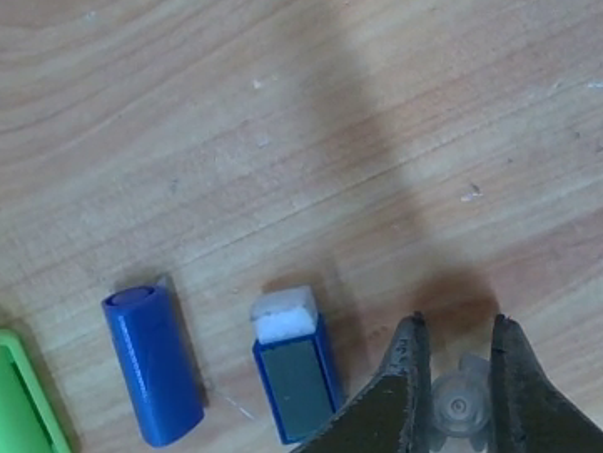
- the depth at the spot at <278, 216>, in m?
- The spot at <278, 216> sits about 0.147 m away.
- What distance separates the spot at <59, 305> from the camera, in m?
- Looks like 0.157 m.
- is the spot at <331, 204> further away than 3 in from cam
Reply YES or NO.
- YES
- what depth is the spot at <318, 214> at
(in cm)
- 14.6 cm, roughly.
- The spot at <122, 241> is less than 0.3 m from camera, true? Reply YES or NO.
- YES
